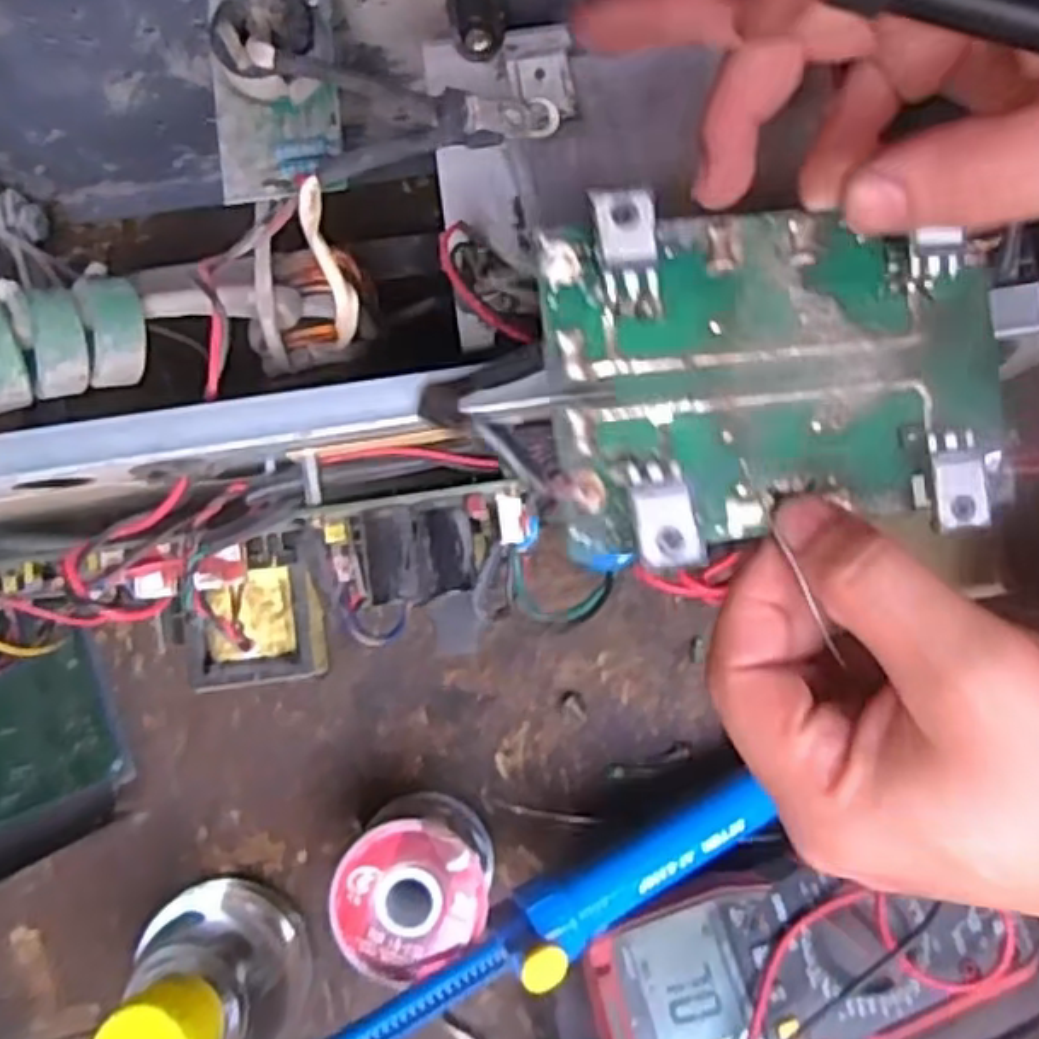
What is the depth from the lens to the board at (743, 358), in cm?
26.5
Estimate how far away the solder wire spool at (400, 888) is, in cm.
44.8
